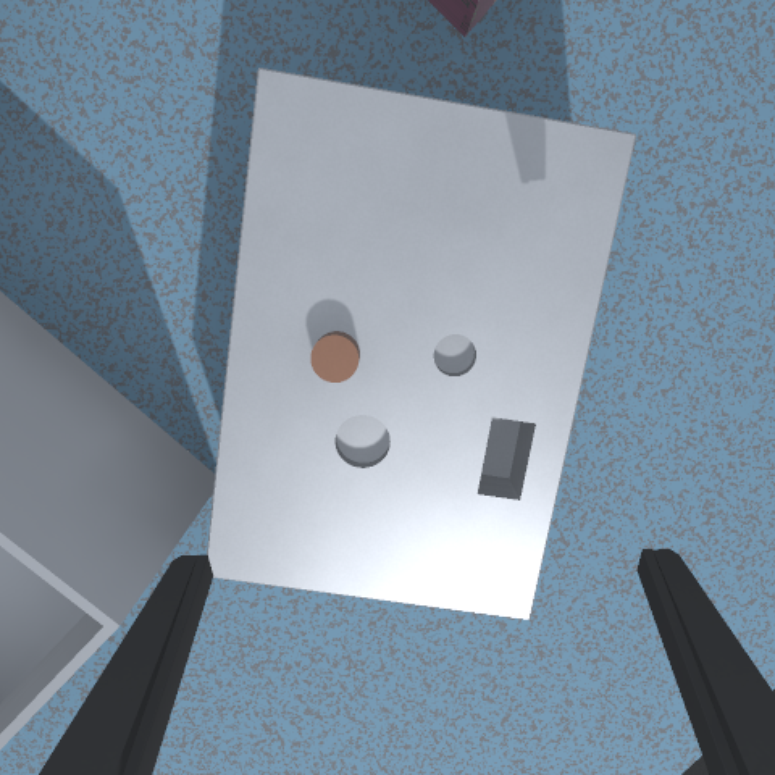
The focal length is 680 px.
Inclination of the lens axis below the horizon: 78 degrees
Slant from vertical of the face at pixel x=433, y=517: 90 degrees
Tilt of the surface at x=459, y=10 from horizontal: 90 degrees
